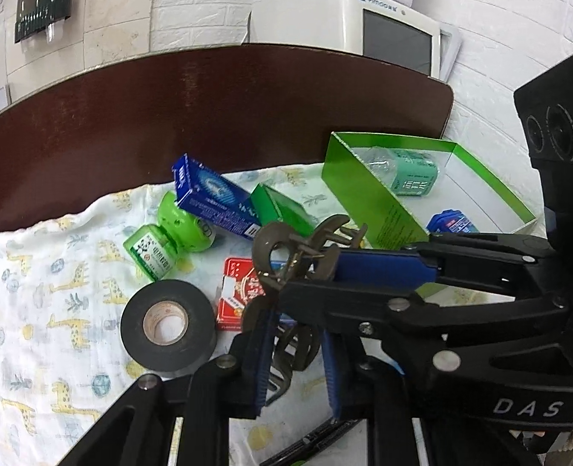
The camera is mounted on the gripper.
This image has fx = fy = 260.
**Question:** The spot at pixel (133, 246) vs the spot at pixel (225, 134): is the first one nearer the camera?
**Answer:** Yep.

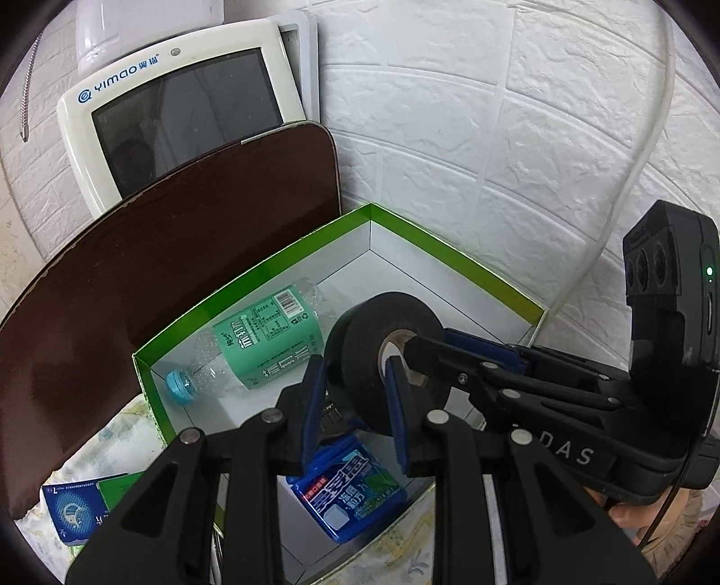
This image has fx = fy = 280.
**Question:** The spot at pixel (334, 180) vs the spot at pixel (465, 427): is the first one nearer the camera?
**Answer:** Nope.

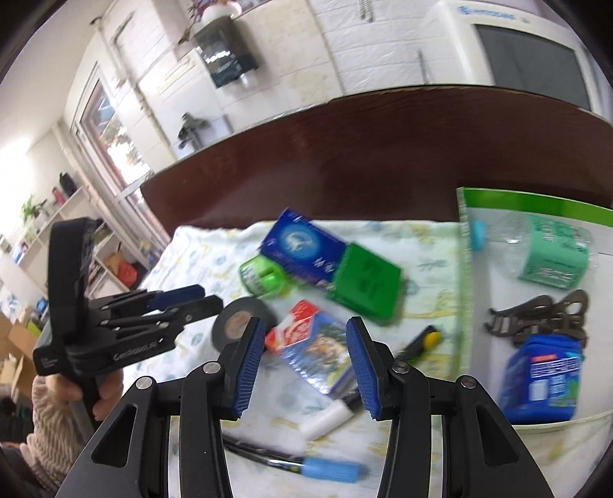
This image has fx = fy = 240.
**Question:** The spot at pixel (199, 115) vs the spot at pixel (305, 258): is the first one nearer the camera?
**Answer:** Nope.

